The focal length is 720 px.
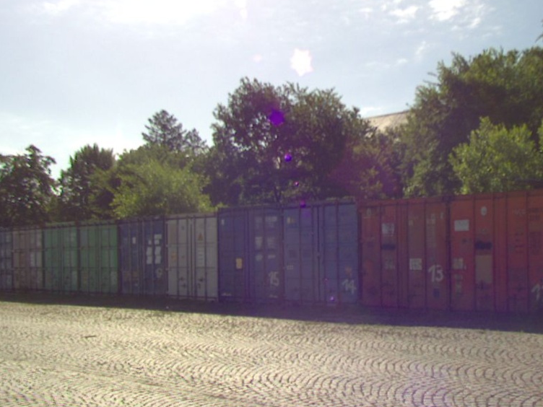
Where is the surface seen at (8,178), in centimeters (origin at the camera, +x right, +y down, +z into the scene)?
(-2870, -258, 8088)

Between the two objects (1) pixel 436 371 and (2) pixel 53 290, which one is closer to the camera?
(1) pixel 436 371

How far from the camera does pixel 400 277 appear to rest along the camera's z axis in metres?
16.2

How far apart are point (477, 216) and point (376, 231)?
2.67 m

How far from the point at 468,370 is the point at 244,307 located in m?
11.3

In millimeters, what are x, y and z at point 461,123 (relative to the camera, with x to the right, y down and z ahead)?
(10012, -4109, 37718)

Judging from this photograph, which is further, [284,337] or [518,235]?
[518,235]

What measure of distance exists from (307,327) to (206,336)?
7.21 ft

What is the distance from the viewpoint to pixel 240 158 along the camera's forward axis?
49146 millimetres

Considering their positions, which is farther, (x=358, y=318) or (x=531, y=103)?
(x=531, y=103)

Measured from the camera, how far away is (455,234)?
15.2 m

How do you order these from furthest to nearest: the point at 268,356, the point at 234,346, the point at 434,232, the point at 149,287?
the point at 149,287
the point at 434,232
the point at 234,346
the point at 268,356

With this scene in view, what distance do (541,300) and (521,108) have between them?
26.1 m

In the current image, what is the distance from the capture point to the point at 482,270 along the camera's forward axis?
14.8m

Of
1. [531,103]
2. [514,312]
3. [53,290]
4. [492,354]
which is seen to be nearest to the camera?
[492,354]

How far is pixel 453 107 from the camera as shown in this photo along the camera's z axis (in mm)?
39274

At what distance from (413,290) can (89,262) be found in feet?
43.8

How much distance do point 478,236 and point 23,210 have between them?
71418 millimetres

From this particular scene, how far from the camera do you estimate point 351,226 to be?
17.3m

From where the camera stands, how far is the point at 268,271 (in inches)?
751

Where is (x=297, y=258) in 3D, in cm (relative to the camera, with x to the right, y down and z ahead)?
(70, 138, 1839)

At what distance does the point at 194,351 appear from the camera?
11.8 meters

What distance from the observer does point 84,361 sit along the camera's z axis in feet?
37.8
